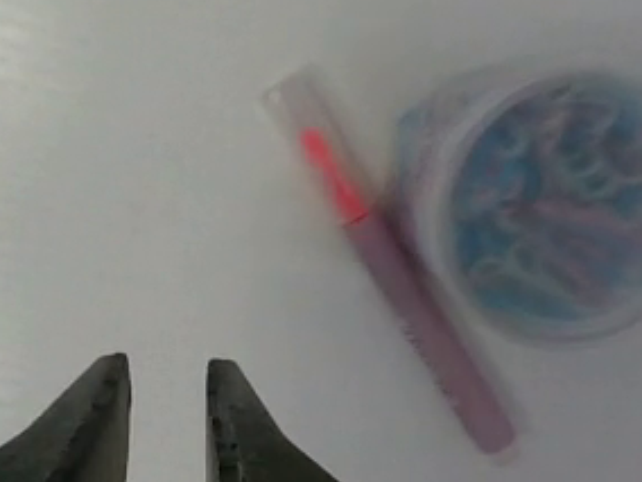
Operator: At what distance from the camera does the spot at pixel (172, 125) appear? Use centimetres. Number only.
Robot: 22.2
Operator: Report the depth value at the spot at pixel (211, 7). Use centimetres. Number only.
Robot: 21.8
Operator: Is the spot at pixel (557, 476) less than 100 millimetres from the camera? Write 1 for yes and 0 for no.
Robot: 0
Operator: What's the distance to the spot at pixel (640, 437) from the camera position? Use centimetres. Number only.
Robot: 25.6
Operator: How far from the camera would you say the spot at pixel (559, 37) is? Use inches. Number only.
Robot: 9.1
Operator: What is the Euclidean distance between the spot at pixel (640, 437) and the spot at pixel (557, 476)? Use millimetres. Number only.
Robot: 25
